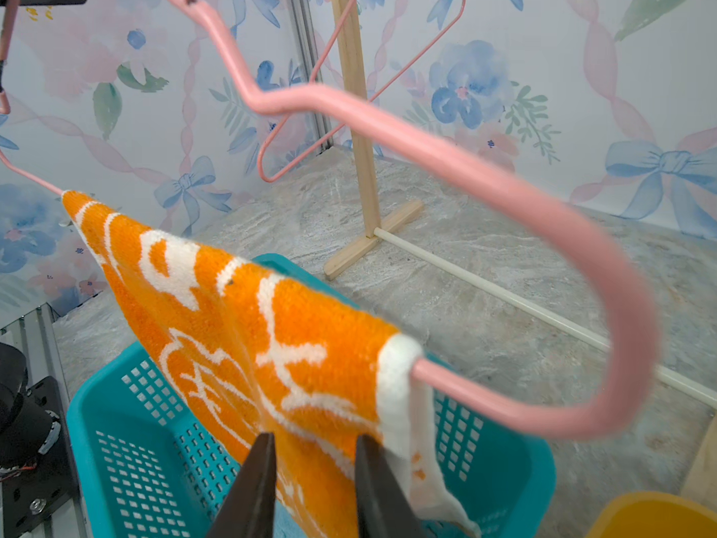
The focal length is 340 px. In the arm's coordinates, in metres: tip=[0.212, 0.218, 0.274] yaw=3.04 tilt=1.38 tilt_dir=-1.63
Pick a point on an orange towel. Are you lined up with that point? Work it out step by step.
Orange towel: at (272, 359)
Where the gripper would land if lowered vertically: (329, 458)
Gap right in the picture ≈ -0.014 m
Gap up in the picture ≈ 0.020 m
Picture right, in the arm's axes = (cos(yaw), sin(yaw)) = (cos(3.04), sin(3.04)) = (-0.995, 0.101)
Picture up, in the arm's axes = (-sin(yaw), cos(yaw)) = (-0.101, -0.995)
Move = gap right × picture right + gap up × picture up = -0.014 × (-0.995, 0.101) + 0.020 × (-0.101, -0.995) = (0.012, -0.021) m
New position = tip + move = (0.212, 0.218) + (0.012, -0.021) = (0.224, 0.197) m
Distance to move = √(0.012² + (-0.021)²) = 0.024 m
Lined up (within 0.02 m)? 0.024 ≥ 0.02, so no
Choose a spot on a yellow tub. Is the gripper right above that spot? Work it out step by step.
Yellow tub: at (652, 526)
Where the gripper would land if lowered vertically: (329, 458)
Gap right in the picture ≈ 0.187 m
Gap up in the picture ≈ 0.039 m (measured in the arm's xy plane; from this camera angle, the point appears below the landing spot)
Picture right, in the arm's axes = (cos(yaw), sin(yaw)) = (cos(3.04), sin(3.04)) = (-0.995, 0.101)
Picture up, in the arm's axes = (-sin(yaw), cos(yaw)) = (-0.101, -0.995)
Move = gap right × picture right + gap up × picture up = 0.187 × (-0.995, 0.101) + 0.039 × (-0.101, -0.995) = (-0.190, -0.020) m
New position = tip + move = (0.212, 0.218) + (-0.190, -0.020) = (0.022, 0.198) m
Distance to move = √((-0.190)² + (-0.020)²) = 0.191 m
Lined up (within 0.02 m)? 0.191 ≥ 0.02, so no
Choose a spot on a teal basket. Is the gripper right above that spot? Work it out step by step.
Teal basket: at (158, 471)
Where the gripper would land if lowered vertically: (329, 458)
Gap right in the picture ≈ -0.226 m
Gap up in the picture ≈ 0.109 m (measured in the arm's xy plane; from this camera angle, the point appears below the landing spot)
Picture right, in the arm's axes = (cos(yaw), sin(yaw)) = (cos(3.04), sin(3.04)) = (-0.995, 0.101)
Picture up, in the arm's axes = (-sin(yaw), cos(yaw)) = (-0.101, -0.995)
Move = gap right × picture right + gap up × picture up = -0.226 × (-0.995, 0.101) + 0.109 × (-0.101, -0.995) = (0.214, -0.131) m
New position = tip + move = (0.212, 0.218) + (0.214, -0.131) = (0.426, 0.087) m
Distance to move = √(0.214² + (-0.131)²) = 0.251 m
Lined up (within 0.02 m)? 0.251 ≥ 0.02, so no
